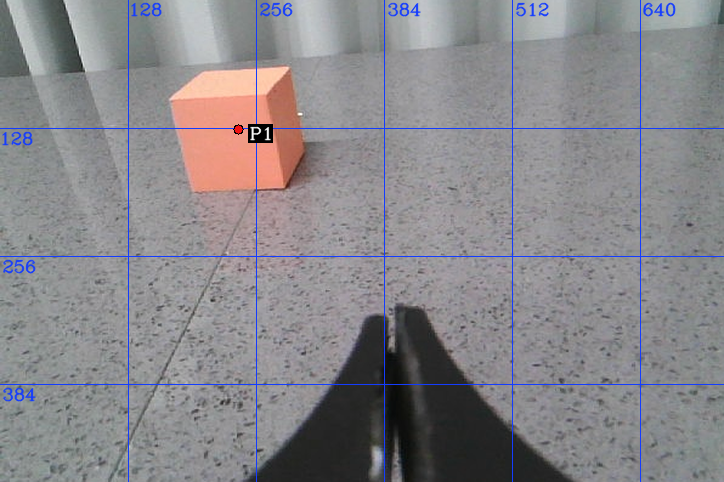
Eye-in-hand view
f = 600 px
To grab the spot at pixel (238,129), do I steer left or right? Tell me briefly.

My answer: left.

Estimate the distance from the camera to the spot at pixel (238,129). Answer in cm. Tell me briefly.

Its depth is about 36.3 cm.

